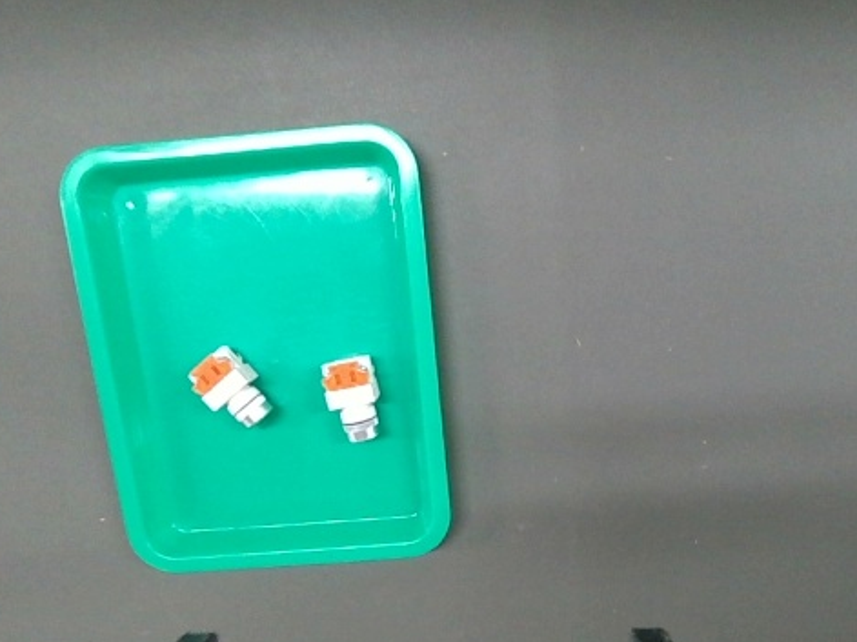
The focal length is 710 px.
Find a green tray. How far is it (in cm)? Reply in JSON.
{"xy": [275, 248], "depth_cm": 54.7}
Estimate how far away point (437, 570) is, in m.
0.605
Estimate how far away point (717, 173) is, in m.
0.528
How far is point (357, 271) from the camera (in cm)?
54.9
